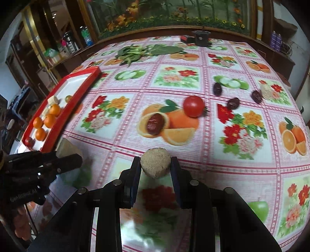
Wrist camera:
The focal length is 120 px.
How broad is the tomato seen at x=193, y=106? 1.2 inches.
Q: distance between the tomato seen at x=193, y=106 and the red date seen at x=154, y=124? 2.3 inches.
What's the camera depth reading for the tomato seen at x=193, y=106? 5.9 inches.
